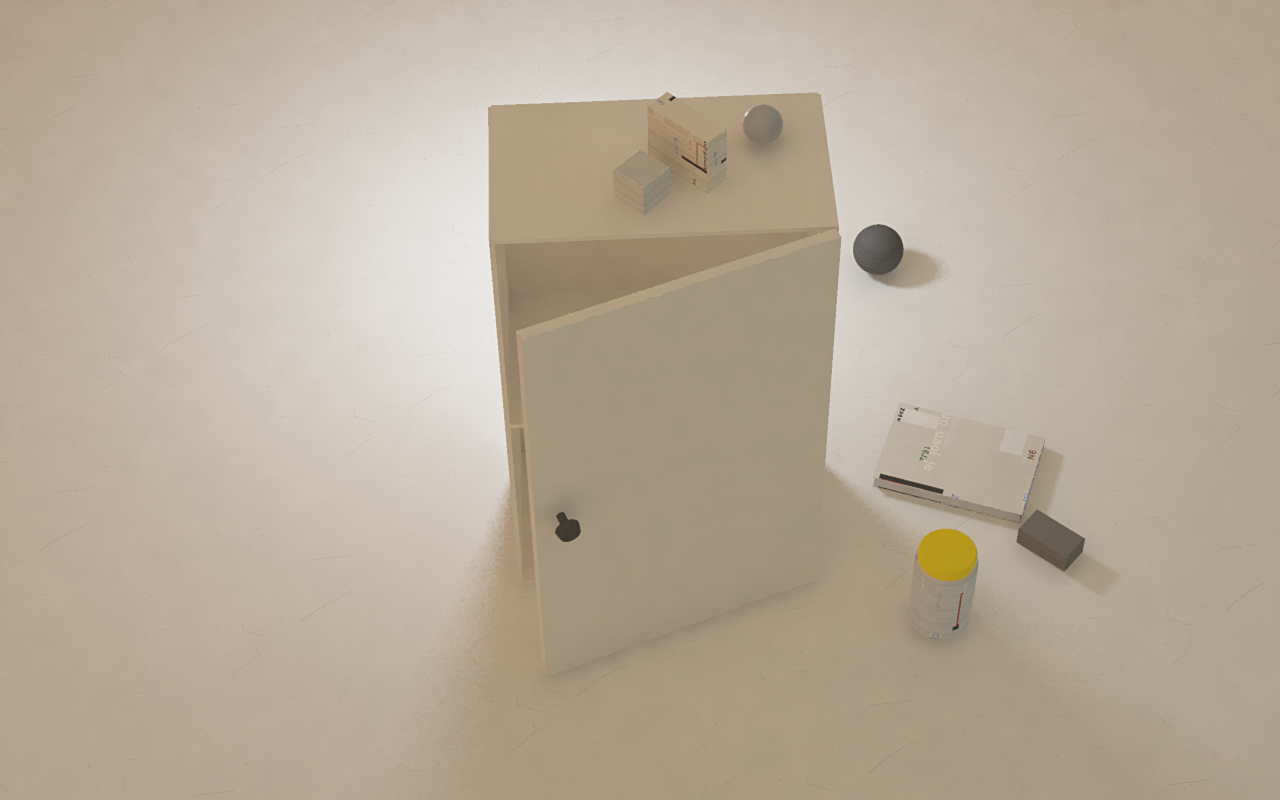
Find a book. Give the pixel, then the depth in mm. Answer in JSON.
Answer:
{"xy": [959, 462], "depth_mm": 2953}

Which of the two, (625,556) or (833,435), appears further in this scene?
(833,435)

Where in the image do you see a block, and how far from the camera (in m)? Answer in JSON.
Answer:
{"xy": [1050, 540], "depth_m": 2.860}

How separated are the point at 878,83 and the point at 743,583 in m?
0.942

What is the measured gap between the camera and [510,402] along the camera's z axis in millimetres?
2662

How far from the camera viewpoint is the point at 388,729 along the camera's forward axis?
8.969 feet

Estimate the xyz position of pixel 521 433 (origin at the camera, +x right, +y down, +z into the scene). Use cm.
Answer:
(-14.6, 4.1, 295.9)

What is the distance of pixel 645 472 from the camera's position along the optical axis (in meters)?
2.569

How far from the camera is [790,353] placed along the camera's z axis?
8.277 ft

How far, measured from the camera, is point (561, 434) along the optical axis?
2.464 metres

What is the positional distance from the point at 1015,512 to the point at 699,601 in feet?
1.350

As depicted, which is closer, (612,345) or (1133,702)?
(612,345)

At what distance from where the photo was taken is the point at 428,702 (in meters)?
2.757

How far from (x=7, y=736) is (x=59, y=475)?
380 millimetres

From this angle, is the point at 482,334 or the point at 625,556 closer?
the point at 625,556

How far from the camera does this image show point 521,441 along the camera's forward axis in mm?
2971

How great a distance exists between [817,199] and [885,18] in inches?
44.86

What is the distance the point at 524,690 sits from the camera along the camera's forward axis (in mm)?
2766

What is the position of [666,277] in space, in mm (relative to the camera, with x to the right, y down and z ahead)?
(30, -140, 2760)
